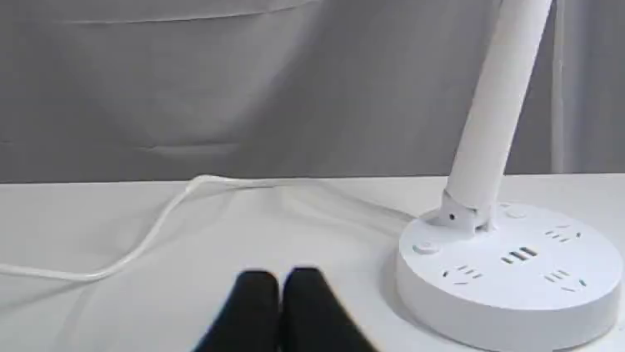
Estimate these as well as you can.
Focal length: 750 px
Pixel (362, 206) is at a depth of 65 cm.
In camera coordinates, pixel (517, 43) has a depth of 46 cm.
Comparing pixel (333, 317) with pixel (532, 336), the object at greater depth is pixel (532, 336).
The estimated depth of pixel (212, 206) from the camera is 66 cm.
Along the camera's viewing axis, pixel (132, 318) is 51 cm out.
Measured point to point, pixel (132, 318) and pixel (517, 43) are 31 cm apart.
